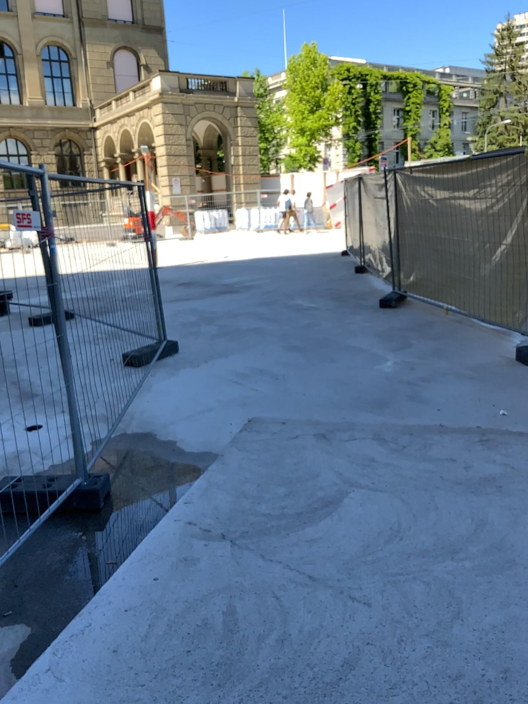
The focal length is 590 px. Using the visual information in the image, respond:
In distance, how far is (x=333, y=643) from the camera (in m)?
2.12

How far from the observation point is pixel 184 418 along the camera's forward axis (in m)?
4.83

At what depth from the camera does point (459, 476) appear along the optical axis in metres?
3.47

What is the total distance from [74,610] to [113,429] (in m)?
2.13

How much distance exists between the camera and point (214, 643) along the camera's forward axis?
2143mm

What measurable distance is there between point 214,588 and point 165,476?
5.05 feet

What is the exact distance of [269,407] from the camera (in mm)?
4914

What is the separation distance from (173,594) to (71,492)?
135 cm

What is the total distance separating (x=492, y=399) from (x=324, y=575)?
2767 mm

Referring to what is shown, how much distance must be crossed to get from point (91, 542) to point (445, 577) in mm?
1828

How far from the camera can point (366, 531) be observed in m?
2.91

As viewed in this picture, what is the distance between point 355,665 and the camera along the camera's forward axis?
2004mm

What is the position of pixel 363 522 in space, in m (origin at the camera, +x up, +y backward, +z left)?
(-0.87, -3.00, -0.50)

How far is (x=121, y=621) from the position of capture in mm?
2305

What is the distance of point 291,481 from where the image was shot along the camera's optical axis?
354 centimetres

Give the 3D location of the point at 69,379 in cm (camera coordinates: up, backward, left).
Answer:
(-17, -343, 114)

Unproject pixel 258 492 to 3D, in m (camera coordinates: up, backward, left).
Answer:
(-0.82, -3.42, 0.04)
